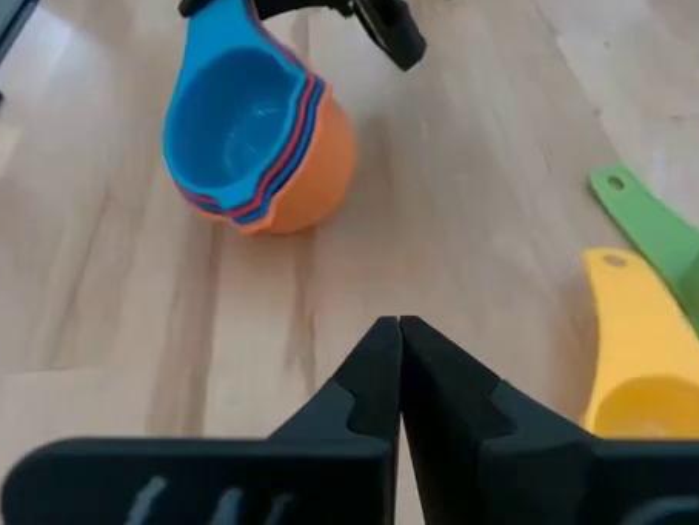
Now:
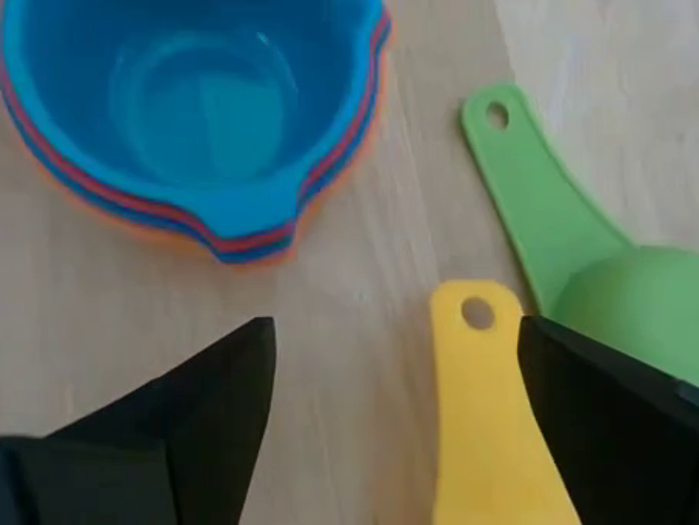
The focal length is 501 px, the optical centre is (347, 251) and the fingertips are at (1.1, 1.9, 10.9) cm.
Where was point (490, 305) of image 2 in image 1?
[622, 258]
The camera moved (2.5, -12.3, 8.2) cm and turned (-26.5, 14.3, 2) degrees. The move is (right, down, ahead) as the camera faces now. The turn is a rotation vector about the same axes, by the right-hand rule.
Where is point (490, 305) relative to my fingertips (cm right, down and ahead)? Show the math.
Match in image 1: (622, 258)
Lens distortion: small
Corrected for the turn = (622, 258) rotated by (26.5, -14.3, -2) degrees = (490, 13)
Shift in y = 13 - 305 = -292 px
Pixels from centre = 13 - 251 = -238 px
Depth = (focal length · move down - pixels from centre · move ahead) / shift = (501 · (-12.3) - (-238) · 8.2) / (-292) = (-6162.3 - (-1951.6)) / (-292) = -4210.7 / (-292) = 14.4 cm
Right of the camera = (x - centre x) · depth / focal length = (490 - 347) · 14.4 / 501 = 4.1 cm
Down from the camera = (y - centre y) · depth / focal length = (305 - 251) · 14.4 / 501 = 1.6 cm
Offset = (right, down, depth) - fingertips = (4.1, 1.6, 14.4) - (1.1, 1.9, 10.9) = (3.0, -0.3, 3.5) cm
Between the fingers? no
